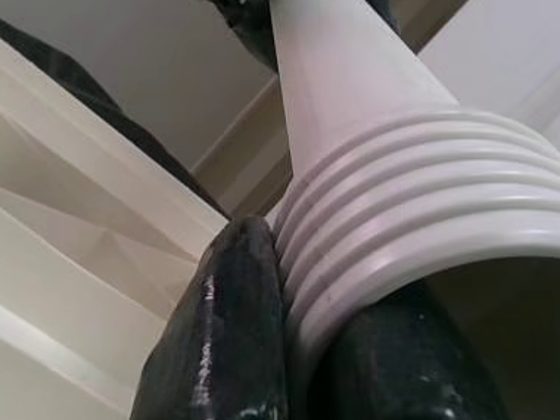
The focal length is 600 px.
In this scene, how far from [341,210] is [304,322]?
0.046 feet

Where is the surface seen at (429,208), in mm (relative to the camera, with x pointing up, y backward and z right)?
(0, -66, 16)

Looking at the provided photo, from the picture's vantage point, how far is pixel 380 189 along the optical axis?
70mm

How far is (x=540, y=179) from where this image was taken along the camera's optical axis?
0.067 meters

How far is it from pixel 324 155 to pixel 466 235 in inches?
0.92

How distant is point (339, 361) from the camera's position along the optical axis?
0.063m

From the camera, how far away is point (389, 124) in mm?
77

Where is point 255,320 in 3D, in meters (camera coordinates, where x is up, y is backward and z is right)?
(-0.011, -0.062, -0.003)

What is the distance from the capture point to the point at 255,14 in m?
0.210

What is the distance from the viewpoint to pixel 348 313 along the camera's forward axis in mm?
64

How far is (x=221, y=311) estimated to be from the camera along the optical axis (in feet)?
0.205

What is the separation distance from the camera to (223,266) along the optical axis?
0.226ft

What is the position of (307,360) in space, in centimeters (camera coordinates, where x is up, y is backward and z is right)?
(-1.6, -6.7, 0.3)

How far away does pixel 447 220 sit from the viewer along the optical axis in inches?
2.57
